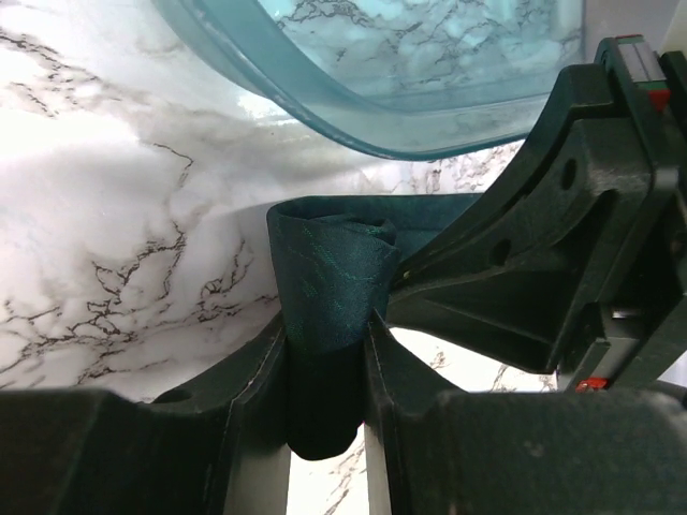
Next: depth of the spot at (279, 175) minus depth of the tub wall near (408, 118). Report lengths in mm. Roughly is fine.

65 mm

Next: depth of the spot at (70, 366) minus depth of the spot at (625, 255). Report lengths in mm. Roughly is fine.

30 mm

Guess how far the small roll near (327, 268) is from the lens. Report lengths in mm. Roughly is fine.

107 mm

Tell me the distance from the camera to the spot at (578, 160). Report lengths in mm. Roughly is fine.

95 mm

Report the point-to-point distance between the tub wall near (408, 118) and the small roll near (327, 268). Report lengths in mm. Roughly is fine.

44 mm

How far into the scene is the spot at (611, 279), counting from the camera, in mm? Roughly is fine.

111 mm

